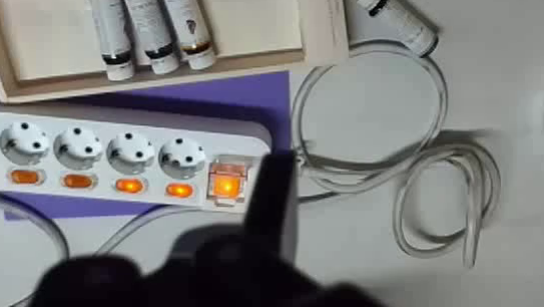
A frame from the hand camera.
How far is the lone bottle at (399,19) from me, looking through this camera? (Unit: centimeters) 61.2
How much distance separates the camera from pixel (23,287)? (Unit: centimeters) 73.3
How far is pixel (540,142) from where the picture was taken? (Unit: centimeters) 67.8
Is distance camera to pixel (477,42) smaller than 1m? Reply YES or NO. YES.
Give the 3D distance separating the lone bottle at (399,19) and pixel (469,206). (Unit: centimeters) 20.3
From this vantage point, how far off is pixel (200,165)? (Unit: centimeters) 64.6
